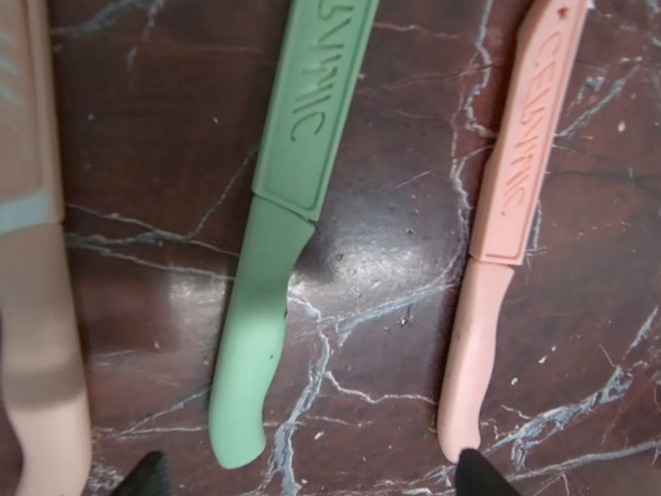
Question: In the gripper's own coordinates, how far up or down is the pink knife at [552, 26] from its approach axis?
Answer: It's 9 cm up.

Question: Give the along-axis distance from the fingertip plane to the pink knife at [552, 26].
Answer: Still 6 cm.

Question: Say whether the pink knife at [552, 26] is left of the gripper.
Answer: No

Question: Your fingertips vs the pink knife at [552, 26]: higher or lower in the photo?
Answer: The fingertips are lower in the photo.

